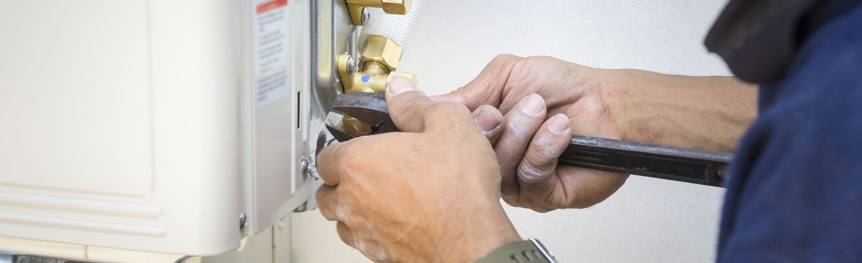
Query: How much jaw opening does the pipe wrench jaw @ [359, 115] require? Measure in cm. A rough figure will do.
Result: It's about 3 centimetres across.
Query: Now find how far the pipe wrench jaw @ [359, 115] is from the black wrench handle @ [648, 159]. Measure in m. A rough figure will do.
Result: Roughly 0.22 metres in a straight line.
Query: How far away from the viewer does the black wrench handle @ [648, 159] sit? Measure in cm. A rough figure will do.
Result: Looks like 50 centimetres.
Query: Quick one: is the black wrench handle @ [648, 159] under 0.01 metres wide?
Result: No.
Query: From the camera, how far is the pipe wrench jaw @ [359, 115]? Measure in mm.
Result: I'd estimate 519 millimetres.
